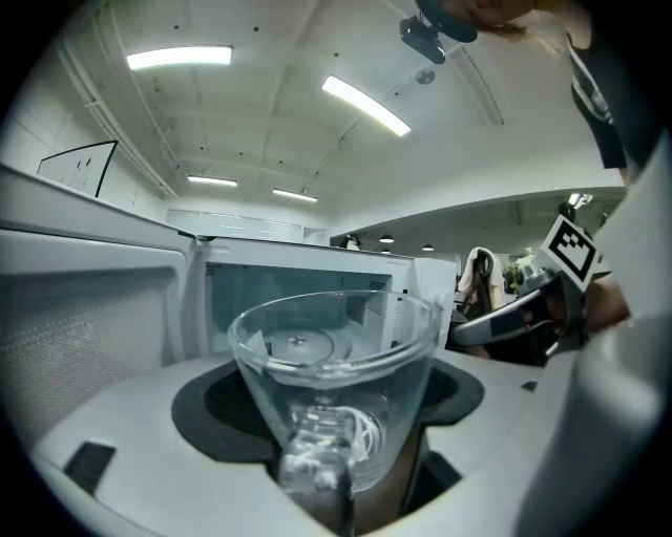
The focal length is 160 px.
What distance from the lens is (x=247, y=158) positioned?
139.56 inches

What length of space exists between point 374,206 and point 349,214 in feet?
3.742

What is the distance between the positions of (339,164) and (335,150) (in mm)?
551

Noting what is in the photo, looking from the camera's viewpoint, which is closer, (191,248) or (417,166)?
(191,248)

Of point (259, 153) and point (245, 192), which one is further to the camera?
point (245, 192)

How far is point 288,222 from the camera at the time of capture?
5.091 metres

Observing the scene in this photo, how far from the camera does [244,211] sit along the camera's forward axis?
14.378 feet

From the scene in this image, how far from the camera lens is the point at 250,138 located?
2.846 metres

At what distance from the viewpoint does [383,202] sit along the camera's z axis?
3.723 metres

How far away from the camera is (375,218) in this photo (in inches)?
157.89

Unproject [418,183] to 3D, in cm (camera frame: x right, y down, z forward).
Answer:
(174.1, -178.0, 286.1)

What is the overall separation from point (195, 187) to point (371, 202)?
5.243 m

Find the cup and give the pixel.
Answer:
(334, 394)

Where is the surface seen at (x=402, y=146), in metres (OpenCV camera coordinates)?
(1.504, -2.715, 2.862)

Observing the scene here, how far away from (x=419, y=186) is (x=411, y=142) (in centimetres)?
101.9

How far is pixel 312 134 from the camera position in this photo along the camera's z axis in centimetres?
287.7

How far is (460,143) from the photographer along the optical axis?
1939 millimetres

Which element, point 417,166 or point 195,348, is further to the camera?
point 417,166
